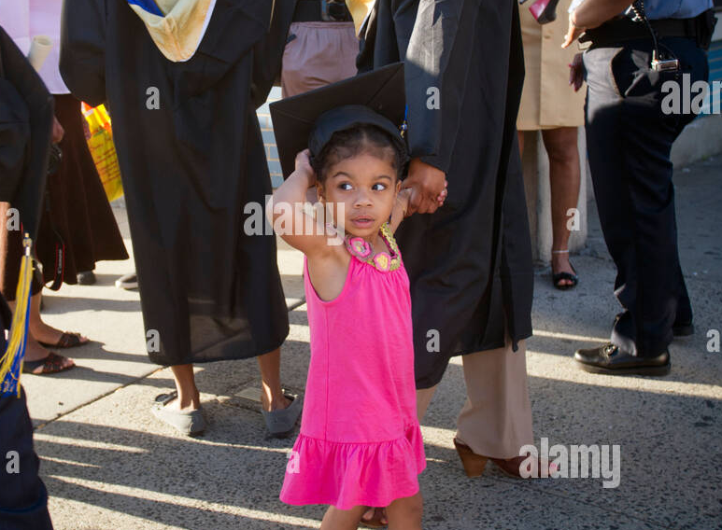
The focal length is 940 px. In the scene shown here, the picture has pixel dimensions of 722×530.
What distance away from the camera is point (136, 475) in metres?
3.31

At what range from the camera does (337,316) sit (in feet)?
7.46

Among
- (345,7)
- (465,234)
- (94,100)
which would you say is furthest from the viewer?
(345,7)

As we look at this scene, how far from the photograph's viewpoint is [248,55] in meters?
3.50

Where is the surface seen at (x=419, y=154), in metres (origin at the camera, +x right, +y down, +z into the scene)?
(0.15, -0.29, 2.51)

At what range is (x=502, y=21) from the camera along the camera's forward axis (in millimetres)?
2873

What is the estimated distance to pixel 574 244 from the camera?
5.61 m

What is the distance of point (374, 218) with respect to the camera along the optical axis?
223cm

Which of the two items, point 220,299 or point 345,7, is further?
point 345,7

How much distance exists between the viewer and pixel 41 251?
13.6ft

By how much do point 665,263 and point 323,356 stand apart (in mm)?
2112

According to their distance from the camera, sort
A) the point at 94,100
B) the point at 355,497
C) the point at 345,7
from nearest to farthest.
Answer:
the point at 355,497 < the point at 94,100 < the point at 345,7

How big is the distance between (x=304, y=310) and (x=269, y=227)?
135 cm

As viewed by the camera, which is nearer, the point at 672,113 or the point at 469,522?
the point at 469,522

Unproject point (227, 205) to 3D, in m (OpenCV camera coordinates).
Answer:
(-0.51, -0.22, 3.52)

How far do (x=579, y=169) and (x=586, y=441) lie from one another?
2088mm

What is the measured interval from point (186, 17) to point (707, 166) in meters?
6.15

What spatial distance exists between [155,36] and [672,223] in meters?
2.19

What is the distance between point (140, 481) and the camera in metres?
3.27

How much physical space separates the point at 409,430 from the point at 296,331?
2.23 metres

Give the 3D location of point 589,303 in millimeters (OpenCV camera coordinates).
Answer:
(1163, 198, 4885)

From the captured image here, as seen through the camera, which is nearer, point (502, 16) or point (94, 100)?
point (502, 16)

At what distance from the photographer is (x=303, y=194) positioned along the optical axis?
2.20 meters
